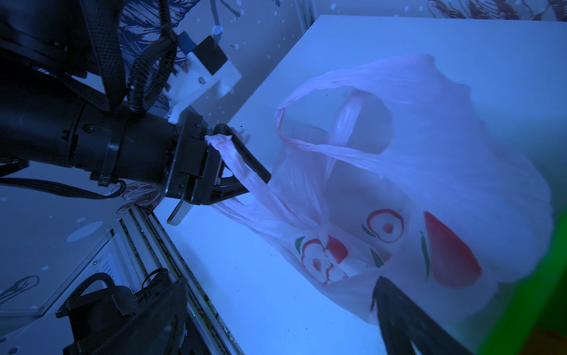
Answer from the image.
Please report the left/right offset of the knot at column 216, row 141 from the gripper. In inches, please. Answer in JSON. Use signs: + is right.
{"right_in": -2}
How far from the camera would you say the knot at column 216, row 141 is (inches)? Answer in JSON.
{"estimate_in": 6}
